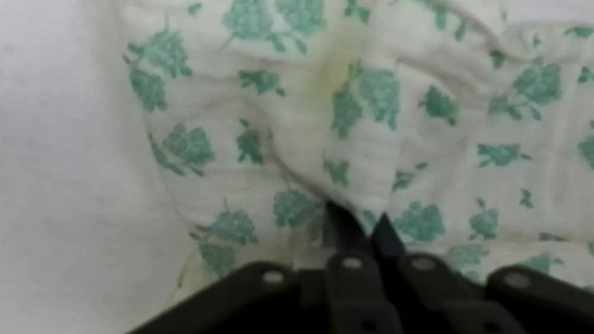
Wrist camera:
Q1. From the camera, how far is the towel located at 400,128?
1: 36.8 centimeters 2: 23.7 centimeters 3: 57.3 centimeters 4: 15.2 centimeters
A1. 4

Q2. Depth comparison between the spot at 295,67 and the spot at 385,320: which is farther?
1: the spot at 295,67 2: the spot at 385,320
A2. 1

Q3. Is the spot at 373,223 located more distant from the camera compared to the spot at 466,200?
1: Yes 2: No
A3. 2

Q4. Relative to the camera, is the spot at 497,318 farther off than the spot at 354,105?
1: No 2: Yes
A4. 1

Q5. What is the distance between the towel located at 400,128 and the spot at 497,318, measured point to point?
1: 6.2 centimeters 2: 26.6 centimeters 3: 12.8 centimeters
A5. 1

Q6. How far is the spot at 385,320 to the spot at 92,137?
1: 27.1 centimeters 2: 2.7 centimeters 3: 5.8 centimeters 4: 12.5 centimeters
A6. 4

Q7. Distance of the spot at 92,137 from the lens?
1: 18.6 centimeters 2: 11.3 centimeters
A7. 1

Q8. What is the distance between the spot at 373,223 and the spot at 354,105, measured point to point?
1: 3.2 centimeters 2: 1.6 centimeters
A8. 1

